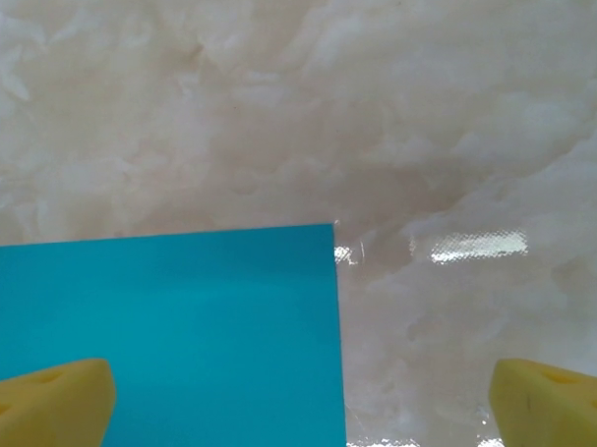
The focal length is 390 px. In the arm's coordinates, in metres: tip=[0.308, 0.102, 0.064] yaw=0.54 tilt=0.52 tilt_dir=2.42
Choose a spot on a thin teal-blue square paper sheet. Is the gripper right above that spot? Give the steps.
Thin teal-blue square paper sheet: pixel (213, 325)
Where the gripper would land: (326, 330)
Offset right in the image ~ -0.045 m
Offset up in the image ~ 0.000 m
Image right, in the arm's axes = (cos(yaw), sin(yaw)) = (cos(0.54), sin(0.54)) = (0.858, 0.514)
Image up, in the arm's axes = (-sin(yaw), cos(yaw)) = (-0.514, 0.858)
Move = offset right * image right + offset up * image up = -0.045 * (0.858, 0.514) + 0.000 * (-0.514, 0.858) = (-0.039, -0.023) m
Goal = tip + move = (0.308, 0.102) + (-0.039, -0.023) = (0.269, 0.079) m
Length of the move = sqrt((-0.039)**2 + (-0.023)**2) = 0.045 m
Lined up (within 0.02 m)? 0.045 >= 0.02, so no
